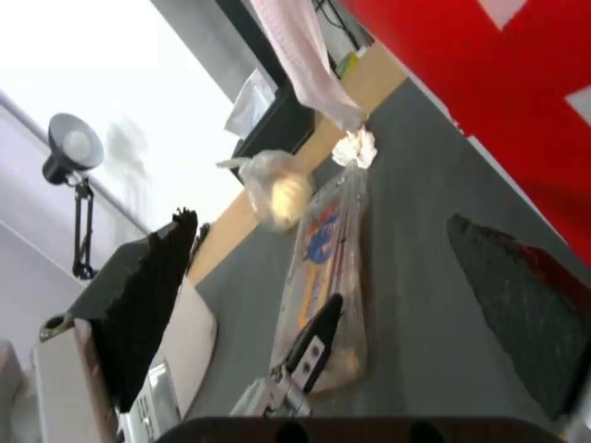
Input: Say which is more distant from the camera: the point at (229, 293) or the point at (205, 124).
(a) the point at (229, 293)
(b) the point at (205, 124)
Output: b
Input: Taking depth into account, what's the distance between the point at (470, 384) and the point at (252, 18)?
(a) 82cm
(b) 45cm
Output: a
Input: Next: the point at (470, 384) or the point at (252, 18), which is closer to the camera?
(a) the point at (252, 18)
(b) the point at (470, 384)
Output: b
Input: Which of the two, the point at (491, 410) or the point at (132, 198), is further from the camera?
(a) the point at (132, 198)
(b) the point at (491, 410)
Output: a
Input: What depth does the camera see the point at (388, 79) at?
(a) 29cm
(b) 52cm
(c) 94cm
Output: b
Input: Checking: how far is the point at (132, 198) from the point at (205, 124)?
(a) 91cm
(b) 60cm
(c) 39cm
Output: c
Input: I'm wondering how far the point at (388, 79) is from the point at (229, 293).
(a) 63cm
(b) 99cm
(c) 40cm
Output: c
